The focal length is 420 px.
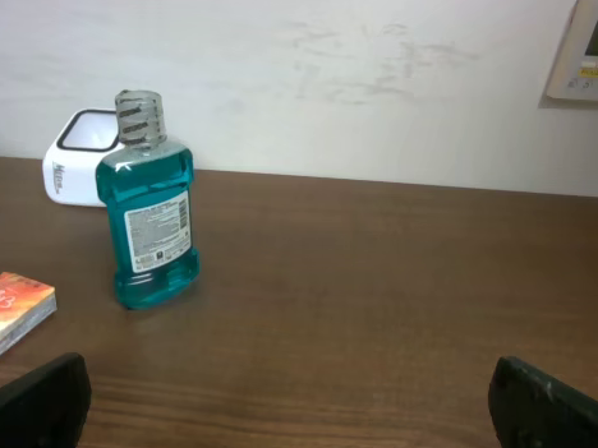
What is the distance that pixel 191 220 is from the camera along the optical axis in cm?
36.2

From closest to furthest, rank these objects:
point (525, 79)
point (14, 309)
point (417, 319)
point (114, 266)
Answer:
point (14, 309) < point (417, 319) < point (114, 266) < point (525, 79)

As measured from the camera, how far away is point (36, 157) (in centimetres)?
63.0

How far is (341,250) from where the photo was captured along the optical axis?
459 mm

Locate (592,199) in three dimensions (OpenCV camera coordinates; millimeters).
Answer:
(448, -37, 640)

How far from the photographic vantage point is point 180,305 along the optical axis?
36.1cm

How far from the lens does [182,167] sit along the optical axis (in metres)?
0.322

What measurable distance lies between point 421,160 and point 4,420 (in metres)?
0.625

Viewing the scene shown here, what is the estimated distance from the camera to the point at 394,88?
1.906ft

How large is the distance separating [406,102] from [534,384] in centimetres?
56.0

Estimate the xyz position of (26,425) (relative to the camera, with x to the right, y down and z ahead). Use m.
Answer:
(-0.048, 0.036, 0.071)

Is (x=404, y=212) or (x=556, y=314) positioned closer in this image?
(x=556, y=314)

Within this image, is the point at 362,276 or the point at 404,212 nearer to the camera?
the point at 362,276

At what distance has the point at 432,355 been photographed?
0.332 metres

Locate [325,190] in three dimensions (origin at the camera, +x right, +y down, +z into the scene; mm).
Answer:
(37, -47, 595)

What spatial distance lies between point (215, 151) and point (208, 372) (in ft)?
1.297

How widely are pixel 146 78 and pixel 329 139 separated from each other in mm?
273

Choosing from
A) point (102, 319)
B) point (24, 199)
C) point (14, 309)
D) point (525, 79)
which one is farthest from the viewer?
point (525, 79)

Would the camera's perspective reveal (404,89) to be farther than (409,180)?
No

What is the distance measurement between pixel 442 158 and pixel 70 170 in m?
0.509

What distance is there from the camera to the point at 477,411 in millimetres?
288

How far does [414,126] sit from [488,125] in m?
0.107

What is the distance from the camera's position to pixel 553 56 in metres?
0.561
